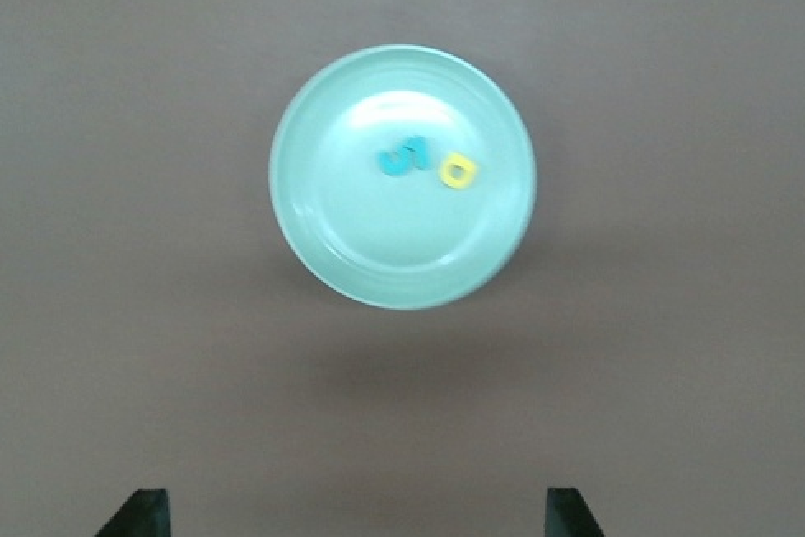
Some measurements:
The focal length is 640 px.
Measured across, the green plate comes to 0.198 meters.
